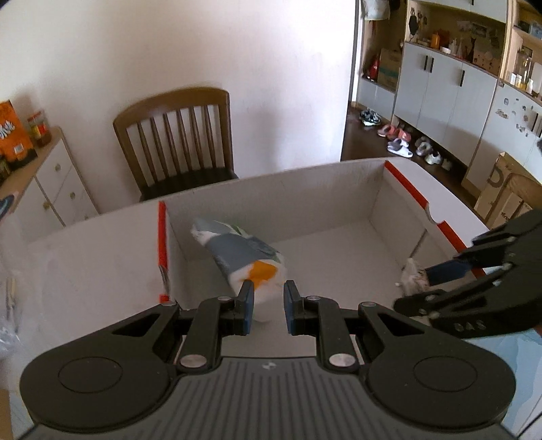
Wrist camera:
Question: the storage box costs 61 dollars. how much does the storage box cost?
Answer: the storage box costs 61 dollars.

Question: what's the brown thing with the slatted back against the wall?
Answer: a wooden chair

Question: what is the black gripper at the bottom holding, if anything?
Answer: nothing

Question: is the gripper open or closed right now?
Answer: open

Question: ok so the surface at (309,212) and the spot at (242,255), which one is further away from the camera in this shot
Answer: surface at (309,212)

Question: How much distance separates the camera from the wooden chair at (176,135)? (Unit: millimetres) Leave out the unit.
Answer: 956

